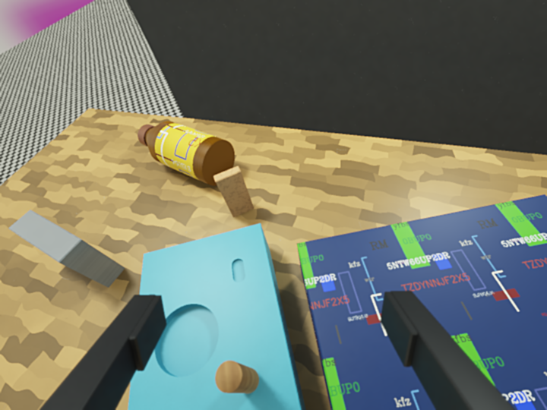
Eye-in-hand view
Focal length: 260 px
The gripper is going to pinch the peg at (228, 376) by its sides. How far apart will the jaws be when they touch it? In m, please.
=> 0.013
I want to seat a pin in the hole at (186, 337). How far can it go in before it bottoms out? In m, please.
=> 0.008
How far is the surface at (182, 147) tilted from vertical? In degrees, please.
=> 59
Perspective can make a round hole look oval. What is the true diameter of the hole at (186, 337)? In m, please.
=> 0.046
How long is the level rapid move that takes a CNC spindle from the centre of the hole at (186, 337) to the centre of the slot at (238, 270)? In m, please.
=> 0.058
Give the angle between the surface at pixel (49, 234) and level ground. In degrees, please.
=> 0
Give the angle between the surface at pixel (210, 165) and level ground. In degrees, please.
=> 90
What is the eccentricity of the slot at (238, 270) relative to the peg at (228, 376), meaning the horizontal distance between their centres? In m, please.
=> 0.073
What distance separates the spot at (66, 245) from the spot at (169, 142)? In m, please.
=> 0.147
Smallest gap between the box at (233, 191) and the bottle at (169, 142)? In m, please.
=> 0.039
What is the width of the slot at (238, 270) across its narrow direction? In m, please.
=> 0.010
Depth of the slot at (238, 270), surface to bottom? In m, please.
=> 0.003
